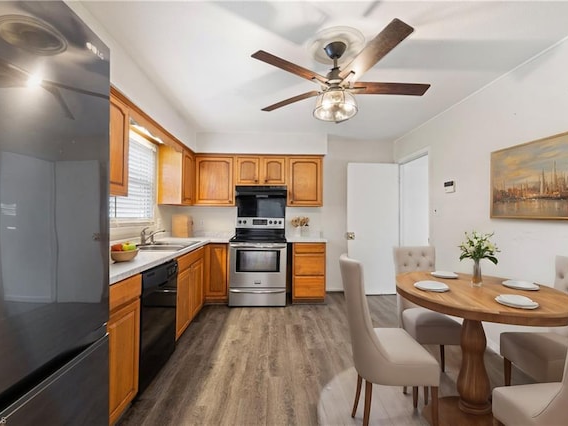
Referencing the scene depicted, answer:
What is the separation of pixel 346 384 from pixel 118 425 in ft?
5.04

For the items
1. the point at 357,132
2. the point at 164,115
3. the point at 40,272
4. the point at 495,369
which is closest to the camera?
the point at 40,272

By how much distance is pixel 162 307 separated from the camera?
7.02ft

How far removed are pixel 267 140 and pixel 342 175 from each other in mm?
1390

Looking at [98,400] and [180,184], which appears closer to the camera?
[98,400]

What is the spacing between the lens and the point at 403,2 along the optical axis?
1.56m

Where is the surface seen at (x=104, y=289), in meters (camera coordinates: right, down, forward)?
(-0.69, 0.29, 1.05)

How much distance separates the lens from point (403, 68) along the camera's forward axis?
7.35 ft

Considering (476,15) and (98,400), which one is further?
(476,15)

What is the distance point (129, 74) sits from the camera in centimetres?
213

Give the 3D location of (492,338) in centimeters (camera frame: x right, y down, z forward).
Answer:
(196, 118, 254)

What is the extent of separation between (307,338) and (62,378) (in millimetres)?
2330

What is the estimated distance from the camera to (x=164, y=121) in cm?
289

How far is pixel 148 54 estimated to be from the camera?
2.08 meters

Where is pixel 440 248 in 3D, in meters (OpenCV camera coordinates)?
(1.89, 0.43, 3.27)

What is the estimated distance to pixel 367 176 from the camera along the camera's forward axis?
170 inches

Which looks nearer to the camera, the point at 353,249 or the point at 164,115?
the point at 164,115

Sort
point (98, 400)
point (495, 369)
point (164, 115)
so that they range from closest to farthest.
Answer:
point (98, 400), point (495, 369), point (164, 115)

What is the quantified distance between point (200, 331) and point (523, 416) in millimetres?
2672

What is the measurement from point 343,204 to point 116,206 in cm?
326

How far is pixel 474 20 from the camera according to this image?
5.60 feet

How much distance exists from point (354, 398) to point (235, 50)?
2.64m

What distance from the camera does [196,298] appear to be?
10.8 feet
